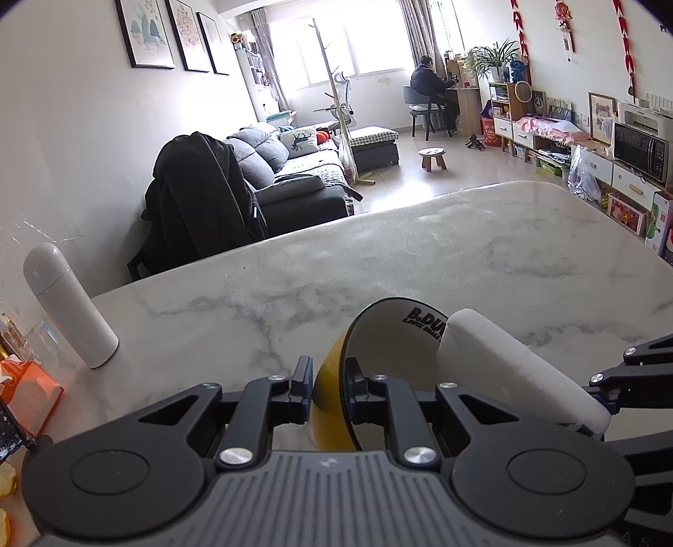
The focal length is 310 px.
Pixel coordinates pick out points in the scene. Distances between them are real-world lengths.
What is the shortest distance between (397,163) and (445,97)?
149.6 cm

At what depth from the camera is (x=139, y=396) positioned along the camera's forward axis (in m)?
0.283

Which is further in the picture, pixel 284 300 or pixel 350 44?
pixel 350 44

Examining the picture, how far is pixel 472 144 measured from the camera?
3.107 m

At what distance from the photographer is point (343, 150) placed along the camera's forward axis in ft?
8.884

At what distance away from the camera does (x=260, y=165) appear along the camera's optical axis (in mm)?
2053

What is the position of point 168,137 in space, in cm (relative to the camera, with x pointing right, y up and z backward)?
(-86.0, 82.3, -139.0)

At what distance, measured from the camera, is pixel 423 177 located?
2.580m

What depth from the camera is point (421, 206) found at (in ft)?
1.515

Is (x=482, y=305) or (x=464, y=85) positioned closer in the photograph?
(x=482, y=305)

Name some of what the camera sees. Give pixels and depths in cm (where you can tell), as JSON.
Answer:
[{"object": "bowl", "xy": [391, 358], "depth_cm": 17.3}, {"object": "sponge", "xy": [513, 375], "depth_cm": 11.9}, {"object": "chair", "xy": [202, 211], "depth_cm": 90.6}, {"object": "white thermos", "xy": [70, 305], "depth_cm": 29.6}, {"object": "orange packet", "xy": [30, 391]}, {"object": "marble table", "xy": [421, 261], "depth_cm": 35.1}]

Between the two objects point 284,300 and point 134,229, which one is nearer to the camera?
point 284,300

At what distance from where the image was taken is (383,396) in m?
0.098

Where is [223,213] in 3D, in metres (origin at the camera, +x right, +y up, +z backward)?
(-0.323, 0.237, -0.910)

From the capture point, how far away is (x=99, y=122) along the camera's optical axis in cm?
84.6

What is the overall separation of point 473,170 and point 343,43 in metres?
2.930

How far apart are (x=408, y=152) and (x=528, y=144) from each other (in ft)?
4.780

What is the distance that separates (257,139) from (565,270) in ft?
8.633
